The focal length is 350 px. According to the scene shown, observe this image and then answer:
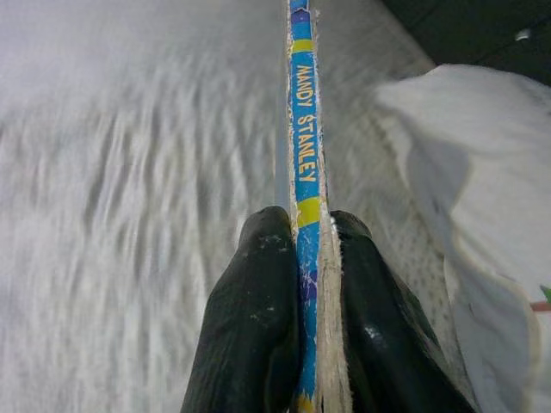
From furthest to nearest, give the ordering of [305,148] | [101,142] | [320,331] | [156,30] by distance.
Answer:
1. [156,30]
2. [101,142]
3. [305,148]
4. [320,331]

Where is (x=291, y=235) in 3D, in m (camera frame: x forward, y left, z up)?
(0.080, -0.003, -0.007)

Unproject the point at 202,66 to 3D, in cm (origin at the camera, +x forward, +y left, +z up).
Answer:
(73.1, 15.6, 29.3)

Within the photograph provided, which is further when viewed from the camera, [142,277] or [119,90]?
[119,90]

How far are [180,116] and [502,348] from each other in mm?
570

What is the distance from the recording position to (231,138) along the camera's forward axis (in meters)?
0.598

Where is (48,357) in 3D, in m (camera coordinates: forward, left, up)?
(0.341, 0.223, -0.148)

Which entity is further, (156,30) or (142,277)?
(156,30)

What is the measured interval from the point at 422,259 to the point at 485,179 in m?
0.140

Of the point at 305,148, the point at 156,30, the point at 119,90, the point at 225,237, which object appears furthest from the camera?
the point at 156,30

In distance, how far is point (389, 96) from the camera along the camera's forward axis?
632mm

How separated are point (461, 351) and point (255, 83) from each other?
1.943 ft

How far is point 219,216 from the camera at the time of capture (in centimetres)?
48.7

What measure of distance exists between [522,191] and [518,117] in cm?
13.6

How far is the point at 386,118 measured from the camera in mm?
642

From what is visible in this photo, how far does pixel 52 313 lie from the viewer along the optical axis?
14.45 inches

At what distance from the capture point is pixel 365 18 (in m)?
1.080

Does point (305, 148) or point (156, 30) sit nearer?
point (305, 148)

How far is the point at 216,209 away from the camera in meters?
0.494

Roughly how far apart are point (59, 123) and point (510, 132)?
0.672 m

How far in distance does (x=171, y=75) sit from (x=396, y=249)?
0.534m

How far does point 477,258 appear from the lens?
1.387 ft

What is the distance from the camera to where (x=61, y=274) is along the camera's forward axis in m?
0.395
